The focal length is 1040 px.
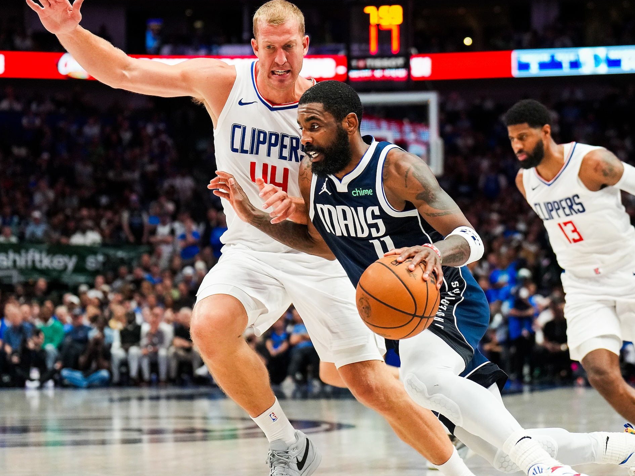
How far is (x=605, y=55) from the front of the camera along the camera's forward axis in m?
22.3

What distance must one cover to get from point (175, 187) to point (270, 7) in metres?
19.0

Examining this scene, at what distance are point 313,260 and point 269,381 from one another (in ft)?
2.06

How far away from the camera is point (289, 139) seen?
5.11m

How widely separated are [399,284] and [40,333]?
1298cm

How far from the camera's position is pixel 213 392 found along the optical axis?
14.2 metres

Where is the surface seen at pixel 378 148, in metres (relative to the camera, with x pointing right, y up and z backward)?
(0.26, 0.38, -4.49)

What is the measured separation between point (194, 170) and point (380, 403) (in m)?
21.8

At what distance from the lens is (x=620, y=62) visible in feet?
73.0

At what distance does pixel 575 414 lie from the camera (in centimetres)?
986

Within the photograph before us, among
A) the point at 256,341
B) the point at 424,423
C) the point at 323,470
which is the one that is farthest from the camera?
the point at 256,341

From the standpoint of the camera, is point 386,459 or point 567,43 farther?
point 567,43

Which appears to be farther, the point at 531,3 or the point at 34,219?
the point at 531,3

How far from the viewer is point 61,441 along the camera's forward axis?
27.2 feet

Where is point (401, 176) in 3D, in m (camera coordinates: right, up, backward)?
(0.35, 0.26, -4.36)

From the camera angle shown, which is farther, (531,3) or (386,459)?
(531,3)

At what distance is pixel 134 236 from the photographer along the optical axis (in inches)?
858

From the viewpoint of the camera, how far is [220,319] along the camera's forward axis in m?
4.79

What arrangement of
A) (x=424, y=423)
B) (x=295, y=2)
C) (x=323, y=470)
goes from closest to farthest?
1. (x=424, y=423)
2. (x=323, y=470)
3. (x=295, y=2)

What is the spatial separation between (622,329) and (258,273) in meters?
2.51

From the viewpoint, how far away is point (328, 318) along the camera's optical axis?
16.2ft

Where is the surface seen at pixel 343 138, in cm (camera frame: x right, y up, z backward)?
(11, 42, -442)

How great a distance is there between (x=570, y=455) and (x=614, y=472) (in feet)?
6.37
